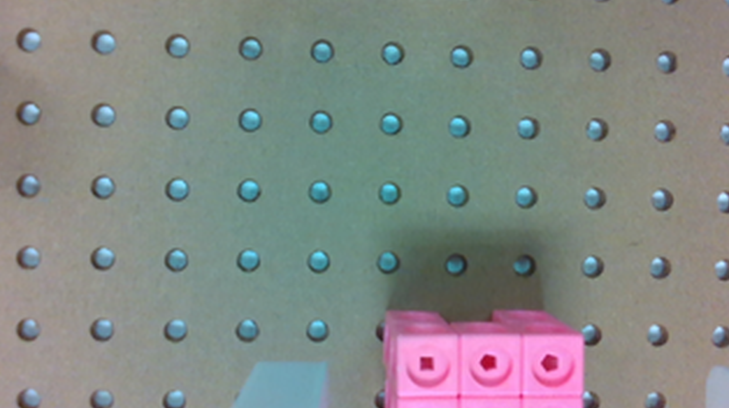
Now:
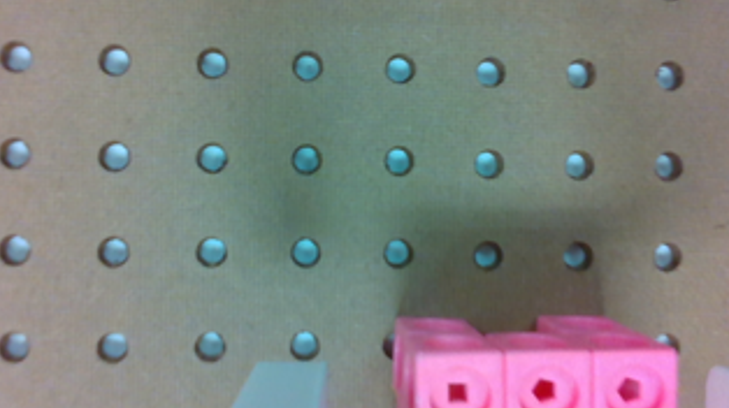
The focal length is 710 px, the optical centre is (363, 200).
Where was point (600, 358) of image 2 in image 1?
[528, 340]
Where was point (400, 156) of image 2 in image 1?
[390, 189]
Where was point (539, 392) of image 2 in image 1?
[485, 364]
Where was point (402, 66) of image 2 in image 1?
[393, 121]
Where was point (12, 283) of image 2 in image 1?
[101, 283]
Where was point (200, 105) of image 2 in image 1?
[241, 151]
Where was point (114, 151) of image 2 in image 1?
[177, 185]
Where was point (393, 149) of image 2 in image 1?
[385, 184]
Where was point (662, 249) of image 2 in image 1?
[589, 260]
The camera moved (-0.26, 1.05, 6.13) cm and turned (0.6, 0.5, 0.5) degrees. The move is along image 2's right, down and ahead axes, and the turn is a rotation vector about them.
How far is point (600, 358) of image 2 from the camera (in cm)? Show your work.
Match in image 1: (528, 340)
Lens distortion: small
Without the rotation = (528, 340) rotated by (-0.6, -0.5, -0.5) degrees = (523, 346)
Disparity in x = 523 - 600 = -77 px
Pixels from centre = 523 - 363 = 160 px
Depth = (focal length * move right - pixels from centre * move ahead) / disparity = (710 * (-0.26) - 160 * 6.13) / (-77) = (-184.6 - 980.8) / (-77) = -1165.4 / (-77) = 15.1 cm
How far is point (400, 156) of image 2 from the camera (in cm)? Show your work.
Match in image 1: (390, 189)
Lens distortion: small
Without the rotation = (390, 189) rotated by (-0.6, -0.5, -0.5) degrees = (384, 196)
Disparity in y = 196 - 156 = 40 px
Pixels from centre = 196 - 200 = -4 px
Depth = (focal length * move down - pixels from centre * move ahead) / disparity = (710 * 1.05 - (-4) * 6.13) / 40 = (745.5 - (-24.52)) / 40 = 770.02 / 40 = 19.3 cm
